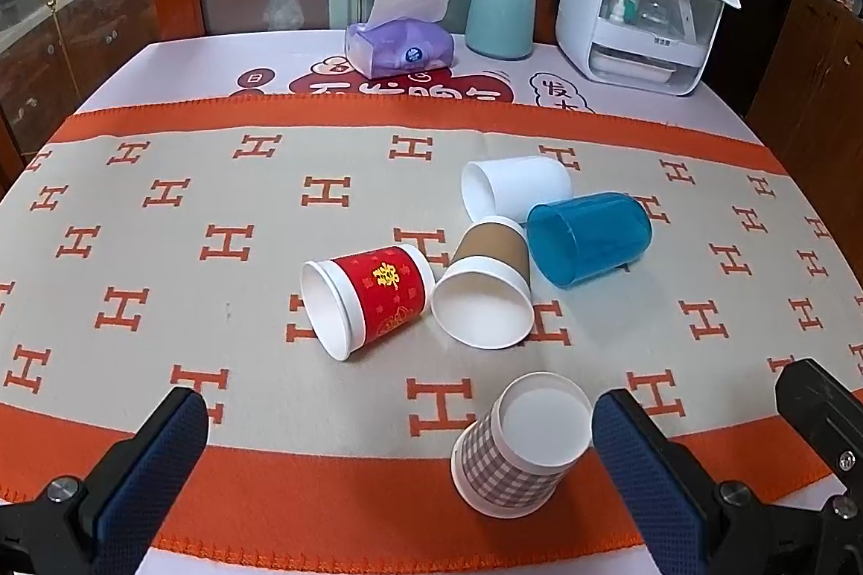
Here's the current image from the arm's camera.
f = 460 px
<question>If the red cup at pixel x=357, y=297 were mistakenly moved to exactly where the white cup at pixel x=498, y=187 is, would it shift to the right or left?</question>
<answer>right</answer>
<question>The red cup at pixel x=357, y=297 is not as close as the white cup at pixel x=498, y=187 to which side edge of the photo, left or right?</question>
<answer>right</answer>
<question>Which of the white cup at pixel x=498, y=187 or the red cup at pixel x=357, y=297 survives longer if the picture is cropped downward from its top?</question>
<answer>the red cup</answer>
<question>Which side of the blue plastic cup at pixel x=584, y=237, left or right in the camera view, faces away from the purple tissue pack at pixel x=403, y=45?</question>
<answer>right</answer>
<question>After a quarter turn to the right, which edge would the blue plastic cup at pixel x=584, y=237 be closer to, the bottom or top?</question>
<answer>bottom</answer>
